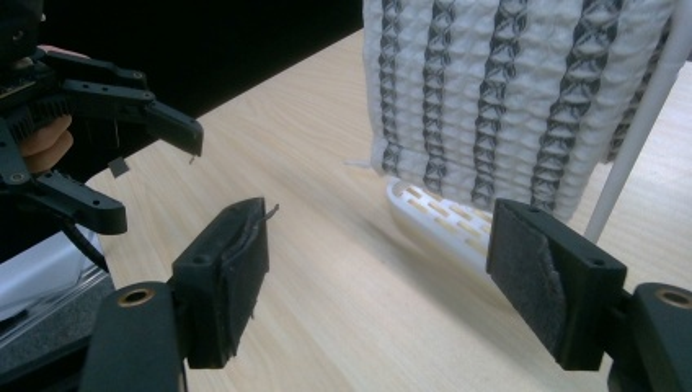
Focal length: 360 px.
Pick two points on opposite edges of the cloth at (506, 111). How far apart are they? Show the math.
Real span ≈ 14.3 cm
Edge pixels: (369, 111), (635, 111)
Span in the image = 635 − 369 = 266 px
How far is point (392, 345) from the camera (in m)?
0.239
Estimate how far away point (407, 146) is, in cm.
24.0
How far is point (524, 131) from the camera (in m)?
0.171
